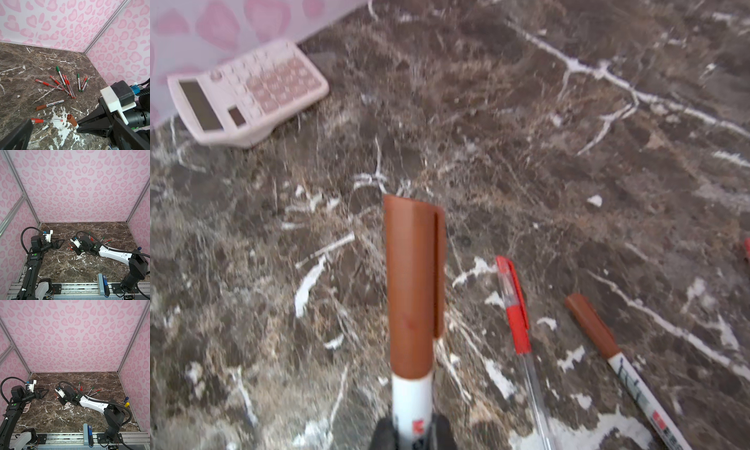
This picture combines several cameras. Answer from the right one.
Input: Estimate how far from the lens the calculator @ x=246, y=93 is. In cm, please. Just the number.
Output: 38.9
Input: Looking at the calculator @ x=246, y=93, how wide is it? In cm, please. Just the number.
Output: 14.8
